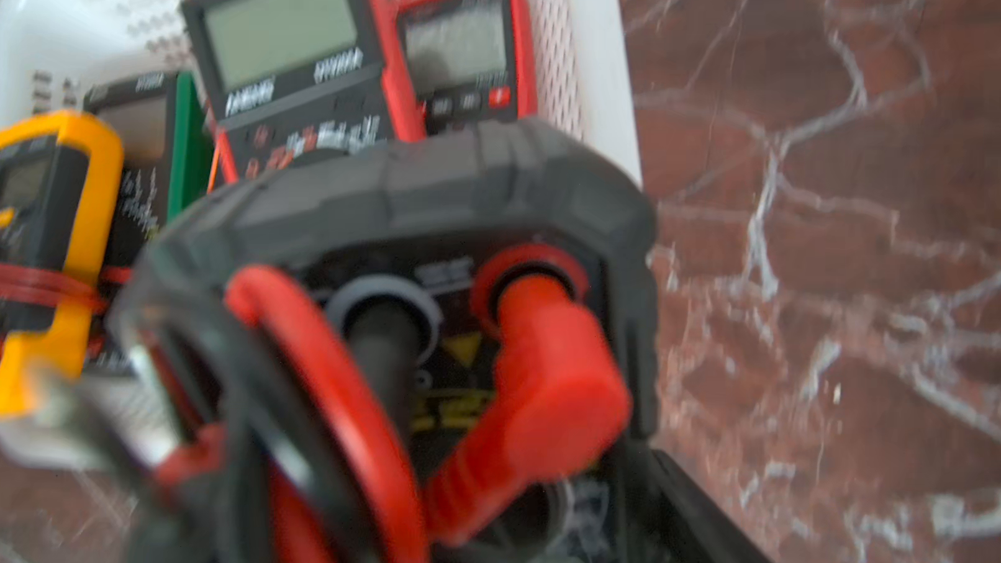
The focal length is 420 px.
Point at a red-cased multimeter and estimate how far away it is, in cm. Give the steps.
Position in the image: (303, 70)
Edges: (201, 75), (393, 28)
Apparent size = √((393 - 201)² + (75 - 28)²) = 198 px
Real size ≈ 8.5 cm
Depth = focal length × real size / apparent size = 420 × 8.5 / 198 = 18.0 cm
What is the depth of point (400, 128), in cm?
17.2
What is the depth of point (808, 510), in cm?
22.2
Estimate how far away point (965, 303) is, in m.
0.211
